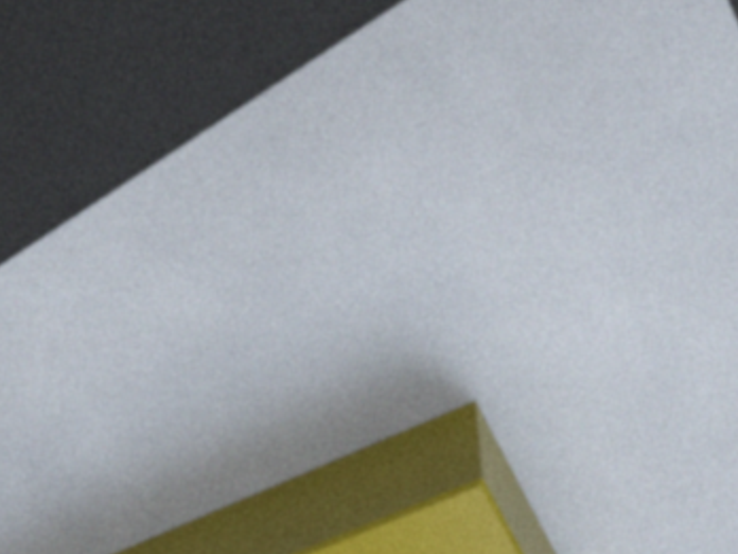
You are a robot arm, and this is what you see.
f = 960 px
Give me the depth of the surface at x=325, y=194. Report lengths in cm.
16.5 cm
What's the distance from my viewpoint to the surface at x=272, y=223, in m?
0.167 m
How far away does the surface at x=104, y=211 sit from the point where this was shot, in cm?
16.8 cm
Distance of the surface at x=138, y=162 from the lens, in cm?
16.5 cm
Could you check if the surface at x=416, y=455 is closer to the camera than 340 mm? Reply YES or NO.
YES
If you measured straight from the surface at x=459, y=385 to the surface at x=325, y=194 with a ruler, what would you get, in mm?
43 mm
